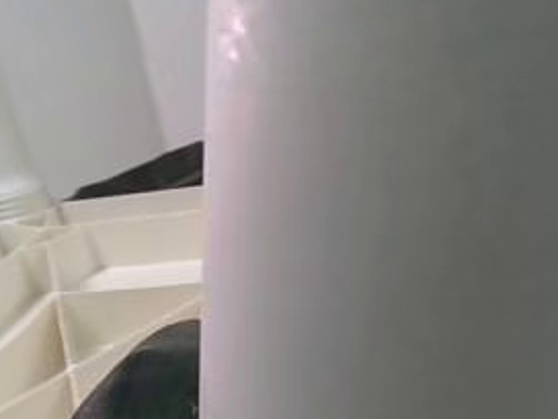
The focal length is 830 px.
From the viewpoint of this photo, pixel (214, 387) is 5.9 cm away.
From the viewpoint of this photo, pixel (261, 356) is 5.5 cm away.
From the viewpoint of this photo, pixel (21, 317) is 53.4 cm away.
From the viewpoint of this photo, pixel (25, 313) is 53.6 cm away.
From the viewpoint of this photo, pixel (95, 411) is 6.8 cm away.
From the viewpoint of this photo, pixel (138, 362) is 7.3 cm away.
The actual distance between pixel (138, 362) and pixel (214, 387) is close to 1.6 cm.
